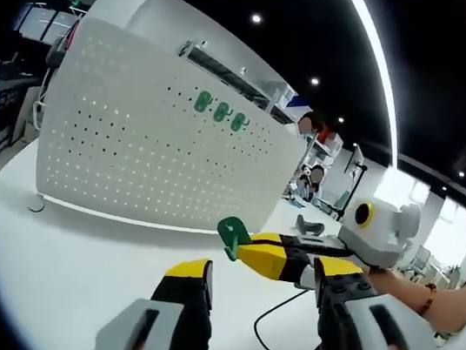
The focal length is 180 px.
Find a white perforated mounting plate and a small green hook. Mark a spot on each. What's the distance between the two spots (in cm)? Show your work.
White perforated mounting plate: at (151, 144), depth ≈ 31.7 cm
Small green hook: at (232, 235), depth ≈ 15.7 cm
Difference across the image ≈ 22.3 cm
Depth difference = 31.7 - 15.7 = 16.0 cm
Straight-line distance = √(difference across the image² + depth difference²) = √(22.3² + 16.0²) = 27.4 cm
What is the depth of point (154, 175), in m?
0.346
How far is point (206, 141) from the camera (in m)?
0.392
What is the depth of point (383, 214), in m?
0.146
